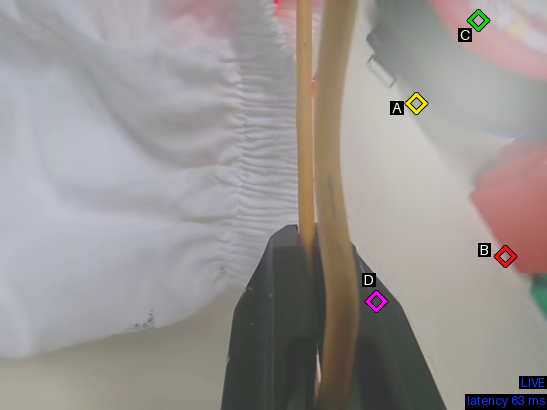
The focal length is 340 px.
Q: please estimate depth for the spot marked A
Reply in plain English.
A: Seen from the camera, the spot marked A lies at a depth of 36.9 centimetres.
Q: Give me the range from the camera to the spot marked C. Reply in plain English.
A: The range from the camera to the spot marked C is 29.1 centimetres.
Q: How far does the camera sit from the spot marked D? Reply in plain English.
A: The spot marked D lies at roughly 6.5 centimetres from the camera.
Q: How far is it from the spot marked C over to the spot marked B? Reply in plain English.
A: Going straight from the spot marked C to the spot marked B covers 24.6 centimetres.
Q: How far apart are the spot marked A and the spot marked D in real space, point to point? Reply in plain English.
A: Going straight from the spot marked A to the spot marked D covers 35.8 centimetres.
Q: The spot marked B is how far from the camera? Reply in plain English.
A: From the look of it, the spot marked B is 37.3 centimetres from the camera.
